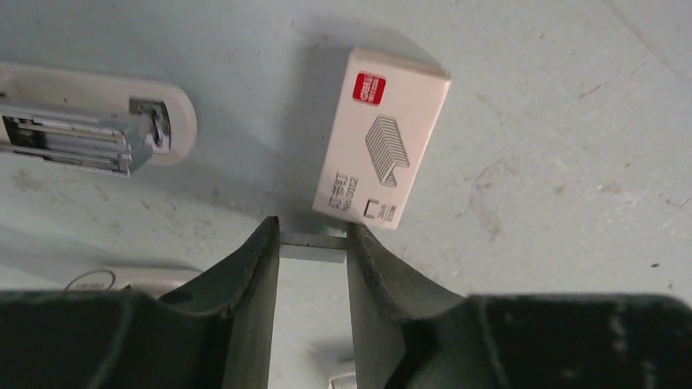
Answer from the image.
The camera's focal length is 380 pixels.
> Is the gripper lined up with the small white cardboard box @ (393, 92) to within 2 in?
No
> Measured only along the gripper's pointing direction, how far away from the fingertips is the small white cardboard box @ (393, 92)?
Looks like 7 mm.
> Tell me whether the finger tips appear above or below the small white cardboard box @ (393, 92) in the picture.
In the picture, the finger tips are below the small white cardboard box @ (393, 92).
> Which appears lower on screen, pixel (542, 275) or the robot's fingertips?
Pixel (542, 275) is lower in the image.
